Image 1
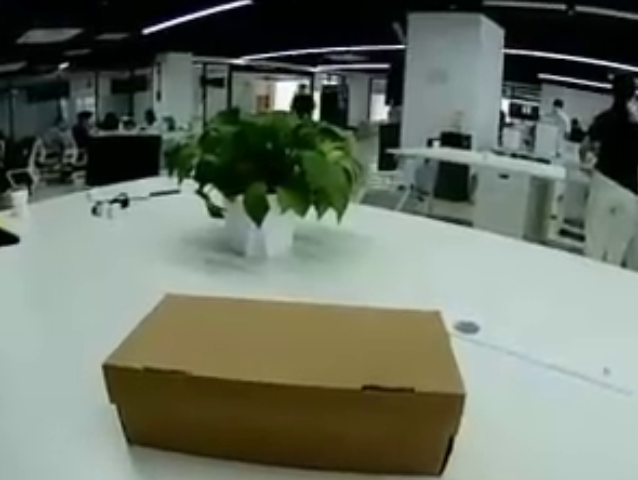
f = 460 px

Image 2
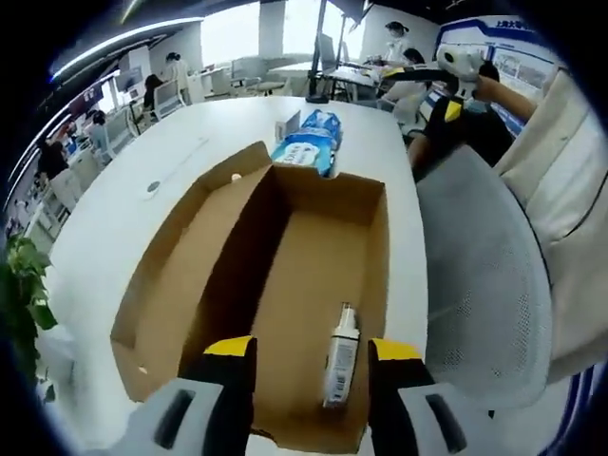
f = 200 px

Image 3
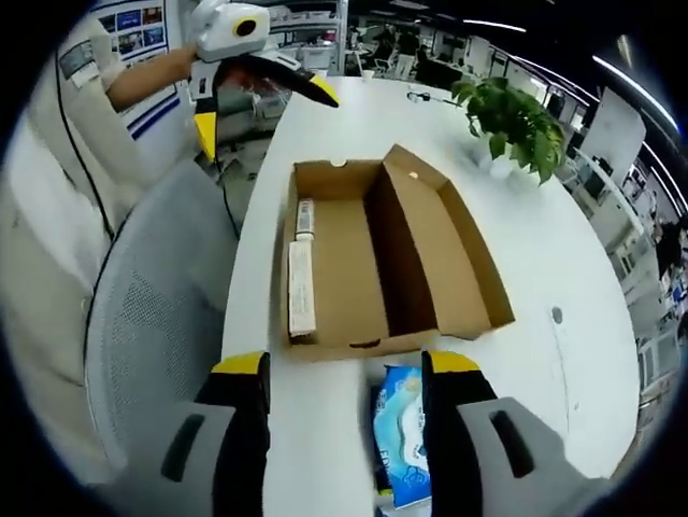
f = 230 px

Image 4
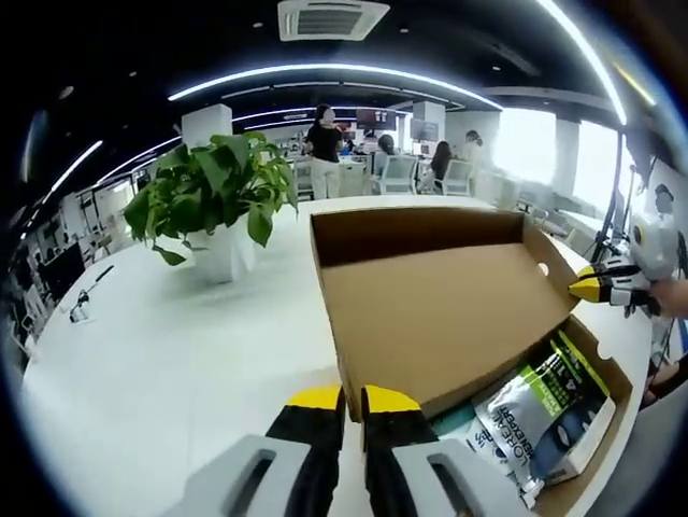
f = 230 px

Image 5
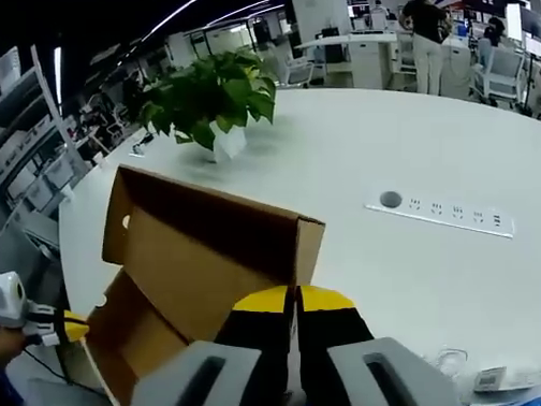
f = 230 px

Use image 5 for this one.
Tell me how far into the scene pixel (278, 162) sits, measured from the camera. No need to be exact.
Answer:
Roughly 0.5 m
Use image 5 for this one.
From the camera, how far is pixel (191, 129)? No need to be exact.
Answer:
Roughly 0.5 m
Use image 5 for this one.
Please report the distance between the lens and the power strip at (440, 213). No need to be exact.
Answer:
Roughly 0.3 m
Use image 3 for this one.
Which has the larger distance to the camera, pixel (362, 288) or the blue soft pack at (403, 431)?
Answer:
Pixel (362, 288)
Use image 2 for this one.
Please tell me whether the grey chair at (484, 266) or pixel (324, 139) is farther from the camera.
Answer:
Pixel (324, 139)
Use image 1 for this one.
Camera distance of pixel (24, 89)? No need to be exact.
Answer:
Roughly 5.4 m
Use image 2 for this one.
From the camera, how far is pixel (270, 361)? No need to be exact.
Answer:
Roughly 0.2 m
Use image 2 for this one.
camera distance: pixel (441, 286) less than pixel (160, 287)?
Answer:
No
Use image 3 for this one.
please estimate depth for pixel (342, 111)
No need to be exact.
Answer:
Roughly 0.7 m
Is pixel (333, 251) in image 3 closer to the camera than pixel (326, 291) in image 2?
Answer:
No
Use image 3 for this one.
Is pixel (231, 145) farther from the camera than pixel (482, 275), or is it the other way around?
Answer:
Pixel (231, 145)
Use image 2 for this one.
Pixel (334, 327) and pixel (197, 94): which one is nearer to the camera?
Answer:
Pixel (334, 327)
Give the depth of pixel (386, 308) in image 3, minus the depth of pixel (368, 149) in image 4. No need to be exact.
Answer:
-2.4 m
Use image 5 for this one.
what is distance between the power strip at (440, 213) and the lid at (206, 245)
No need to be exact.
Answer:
Roughly 0.4 m
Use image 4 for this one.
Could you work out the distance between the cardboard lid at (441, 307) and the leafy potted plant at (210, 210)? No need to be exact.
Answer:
Roughly 0.3 m
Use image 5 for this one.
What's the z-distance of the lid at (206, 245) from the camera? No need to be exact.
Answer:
Roughly 0.2 m
